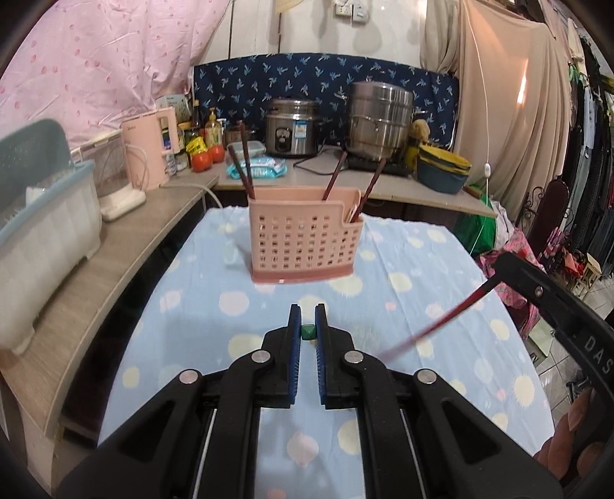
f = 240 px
How far into the scene is point <208, 182>, counting from the camera, in inches?
Answer: 25.4 in.
How far back from the lens is point <410, 296>, in inches?
Answer: 15.4 in.
What distance separates point <283, 285> from the camera, in inches?
Answer: 15.4 in.
camera to point <186, 215> longer than camera to point <277, 68>? (Y/N)
Answer: N.
Which one is closer to the lens, point <208, 294> or point <190, 66>, in this image?
Answer: Point <208, 294>.
Checking: how far is point <208, 182> from point <277, 68>, in inches?
Answer: 30.6 in.
